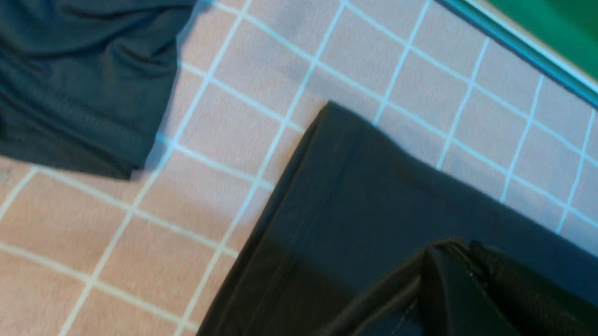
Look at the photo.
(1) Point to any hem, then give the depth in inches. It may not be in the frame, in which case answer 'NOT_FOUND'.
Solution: (316, 168), 9.2 inches
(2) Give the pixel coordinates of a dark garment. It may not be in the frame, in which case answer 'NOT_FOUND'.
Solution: (79, 79)
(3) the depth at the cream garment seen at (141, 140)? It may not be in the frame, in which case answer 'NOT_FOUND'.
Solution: NOT_FOUND
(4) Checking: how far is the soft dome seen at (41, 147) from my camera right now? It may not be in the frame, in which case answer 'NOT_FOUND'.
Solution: NOT_FOUND
